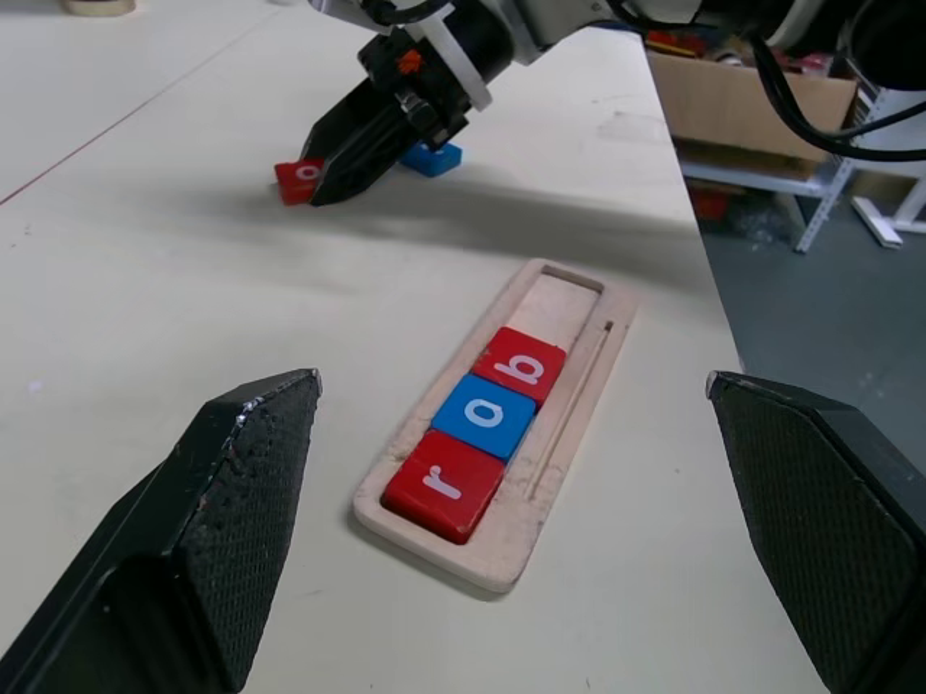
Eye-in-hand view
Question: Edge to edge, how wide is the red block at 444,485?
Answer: 3.1 centimeters

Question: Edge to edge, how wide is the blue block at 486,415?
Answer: 3.2 centimeters

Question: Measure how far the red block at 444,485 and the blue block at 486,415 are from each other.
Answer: 3.5 centimeters

